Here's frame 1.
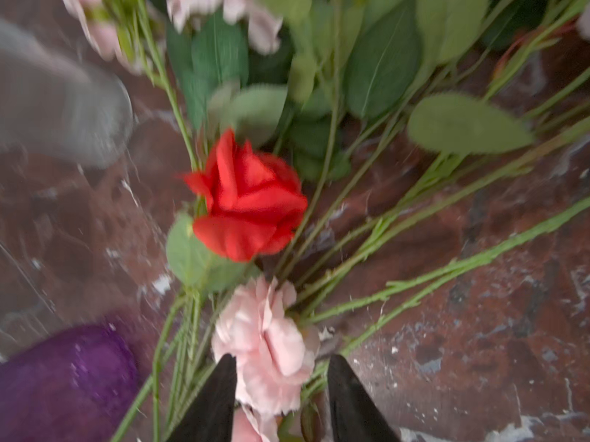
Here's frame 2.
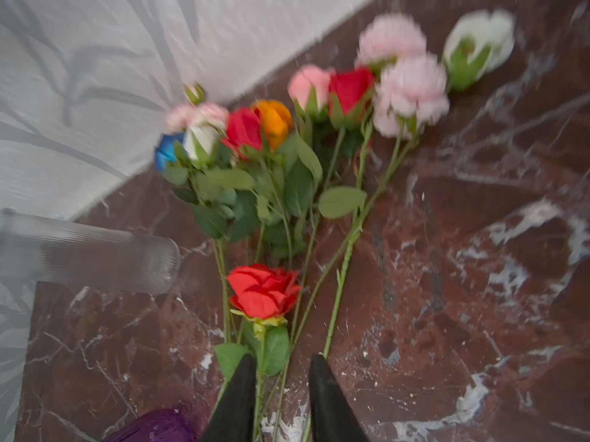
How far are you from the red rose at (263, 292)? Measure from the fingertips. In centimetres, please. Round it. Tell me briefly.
approx 15 cm
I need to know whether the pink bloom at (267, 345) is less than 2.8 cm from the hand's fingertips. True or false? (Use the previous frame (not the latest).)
False.
